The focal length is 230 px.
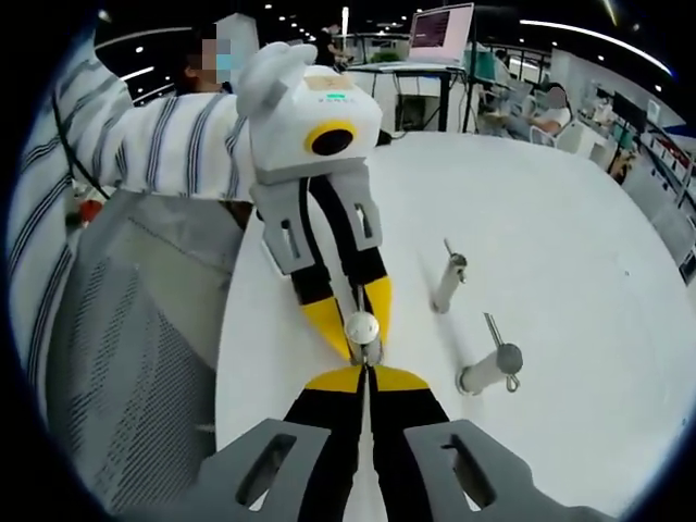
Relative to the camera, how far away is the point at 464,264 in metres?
0.14

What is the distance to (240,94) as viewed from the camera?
0.08 meters

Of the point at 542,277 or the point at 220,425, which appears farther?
the point at 542,277

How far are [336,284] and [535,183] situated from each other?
0.42 meters

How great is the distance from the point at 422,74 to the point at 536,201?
51.7 cm

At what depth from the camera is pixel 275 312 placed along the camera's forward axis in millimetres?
198

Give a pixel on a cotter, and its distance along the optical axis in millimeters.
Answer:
[368, 355], 127 millimeters

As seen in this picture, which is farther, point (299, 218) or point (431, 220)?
point (431, 220)

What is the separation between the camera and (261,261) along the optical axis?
239 millimetres

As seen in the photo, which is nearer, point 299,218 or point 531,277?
point 299,218

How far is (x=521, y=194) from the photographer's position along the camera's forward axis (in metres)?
0.30

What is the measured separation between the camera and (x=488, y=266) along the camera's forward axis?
0.706 ft

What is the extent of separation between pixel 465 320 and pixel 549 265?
0.15 meters

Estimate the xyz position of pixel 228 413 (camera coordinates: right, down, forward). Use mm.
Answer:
(-109, 123, 137)

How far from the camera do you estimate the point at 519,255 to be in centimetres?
22.2

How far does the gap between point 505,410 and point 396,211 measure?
0.804 ft

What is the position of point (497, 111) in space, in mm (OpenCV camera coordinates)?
(1280, -1432, 1503)

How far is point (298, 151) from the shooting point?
10.5cm
